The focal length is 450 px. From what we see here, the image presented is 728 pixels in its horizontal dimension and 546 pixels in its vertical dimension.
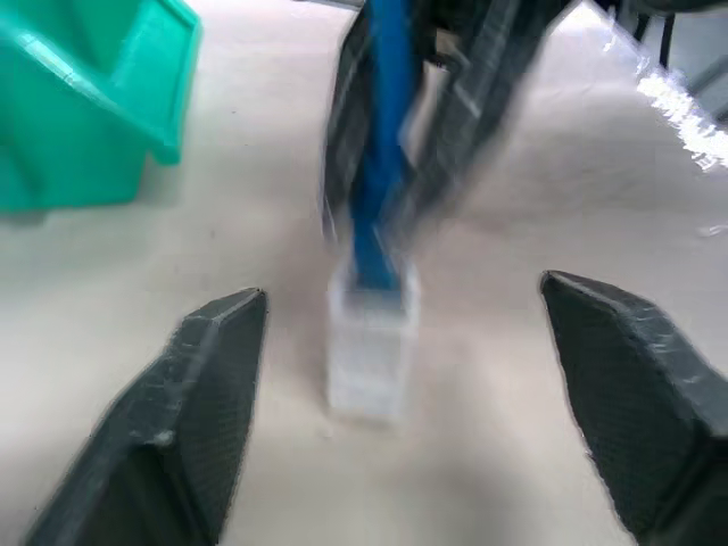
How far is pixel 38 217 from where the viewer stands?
16.3cm

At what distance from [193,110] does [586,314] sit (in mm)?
201

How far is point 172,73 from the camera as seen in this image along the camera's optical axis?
0.616 feet

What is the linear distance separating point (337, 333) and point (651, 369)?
6.4cm

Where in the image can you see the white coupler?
(372, 345)

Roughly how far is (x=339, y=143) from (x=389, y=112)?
12 mm

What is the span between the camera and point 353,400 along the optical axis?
113 millimetres

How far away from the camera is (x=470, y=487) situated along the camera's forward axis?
10.0cm

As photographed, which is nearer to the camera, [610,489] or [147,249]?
[610,489]

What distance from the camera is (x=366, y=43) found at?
8.8 centimetres

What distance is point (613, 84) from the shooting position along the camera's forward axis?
0.249 m

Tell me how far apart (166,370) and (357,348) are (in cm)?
5.1

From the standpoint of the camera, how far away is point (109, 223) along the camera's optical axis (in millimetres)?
162

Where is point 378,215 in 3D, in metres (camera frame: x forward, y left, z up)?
(0.090, -0.003, 0.012)

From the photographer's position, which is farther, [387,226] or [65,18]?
[65,18]

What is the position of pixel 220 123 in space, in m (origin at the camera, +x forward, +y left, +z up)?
(0.209, 0.067, 0.071)

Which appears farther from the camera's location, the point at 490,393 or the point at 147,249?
the point at 147,249

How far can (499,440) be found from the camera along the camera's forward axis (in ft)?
0.350
